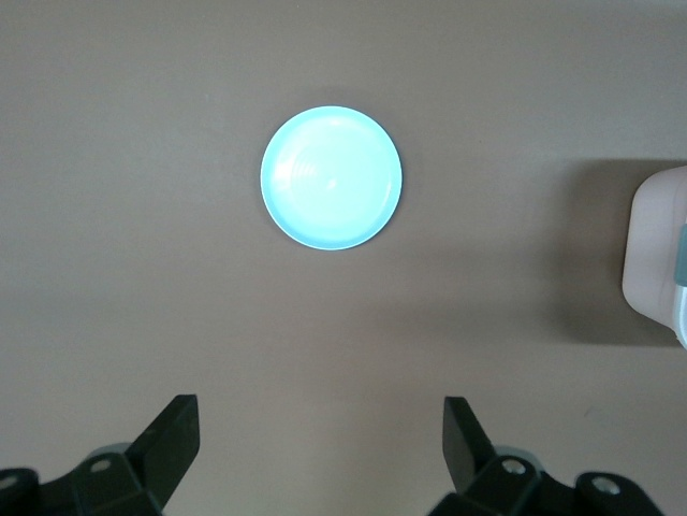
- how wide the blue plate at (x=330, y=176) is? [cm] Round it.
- 18 cm
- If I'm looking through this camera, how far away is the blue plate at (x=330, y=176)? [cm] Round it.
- 56 cm
